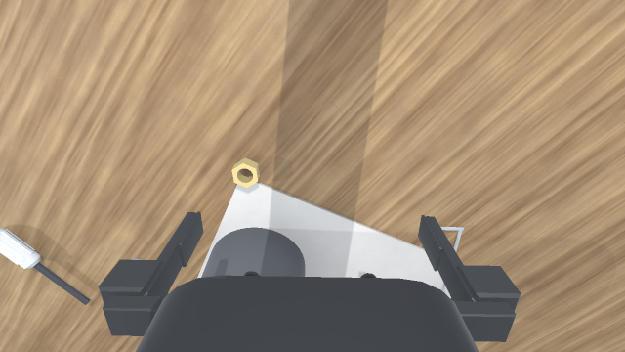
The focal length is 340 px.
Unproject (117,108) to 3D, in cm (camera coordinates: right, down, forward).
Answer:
(-14.7, -5.1, 25.5)

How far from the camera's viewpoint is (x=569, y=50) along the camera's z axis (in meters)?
0.235

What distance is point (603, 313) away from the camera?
14.10 inches

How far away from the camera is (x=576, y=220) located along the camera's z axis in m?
0.302

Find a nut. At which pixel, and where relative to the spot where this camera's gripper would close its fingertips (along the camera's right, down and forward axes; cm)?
[244, 179], offset (-5.5, -2.0, 11.7)

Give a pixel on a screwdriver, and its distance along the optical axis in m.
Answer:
(32, 259), 0.309 m

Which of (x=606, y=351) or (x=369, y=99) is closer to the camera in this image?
(x=369, y=99)

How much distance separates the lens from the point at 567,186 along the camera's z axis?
0.938 feet

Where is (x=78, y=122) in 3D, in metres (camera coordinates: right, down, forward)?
(-0.180, -0.041, 0.260)

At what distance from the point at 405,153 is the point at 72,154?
269mm

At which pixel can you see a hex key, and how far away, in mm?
(456, 242), 308 mm

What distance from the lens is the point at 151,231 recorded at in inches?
12.13

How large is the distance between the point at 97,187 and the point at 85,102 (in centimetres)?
7.4

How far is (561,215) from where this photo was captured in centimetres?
30.0

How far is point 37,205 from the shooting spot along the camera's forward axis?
295 mm

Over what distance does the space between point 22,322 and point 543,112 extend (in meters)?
0.541

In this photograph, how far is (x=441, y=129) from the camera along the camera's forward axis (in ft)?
0.861

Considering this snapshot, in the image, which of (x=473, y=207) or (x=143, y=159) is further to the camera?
(x=473, y=207)

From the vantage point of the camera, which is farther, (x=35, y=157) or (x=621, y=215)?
(x=621, y=215)

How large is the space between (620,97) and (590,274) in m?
0.181
